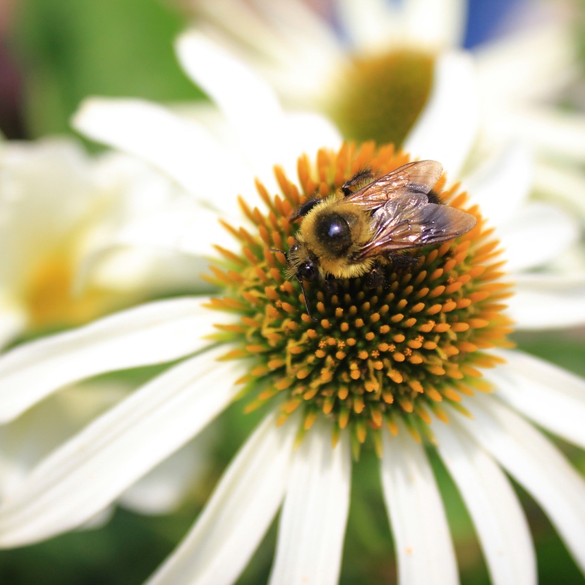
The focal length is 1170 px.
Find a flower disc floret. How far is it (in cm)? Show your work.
Position in the image: (356, 319)
Opposite edges: (212, 266), (499, 361)
Size in pixels = √((499 - 212)² + (361 - 266)²) = 302 px
Physical size ≈ 3.1 cm
Depth = focal length · physical size / size in pixels = 1170 · 3.1 / 302 = 12.0 cm
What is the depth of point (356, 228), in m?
0.115
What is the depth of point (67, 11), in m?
0.175
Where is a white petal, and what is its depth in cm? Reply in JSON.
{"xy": [83, 357], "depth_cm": 11.5}
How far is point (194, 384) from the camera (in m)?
0.117
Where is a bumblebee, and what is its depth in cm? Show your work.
Position in the image: (372, 225)
Opposite edges: (287, 259), (438, 197)
Size in pixels = √((438 - 287)² + (259 - 197)²) = 163 px
Physical size ≈ 1.6 cm
Depth = focal length · physical size / size in pixels = 1170 · 1.6 / 163 = 11.5 cm
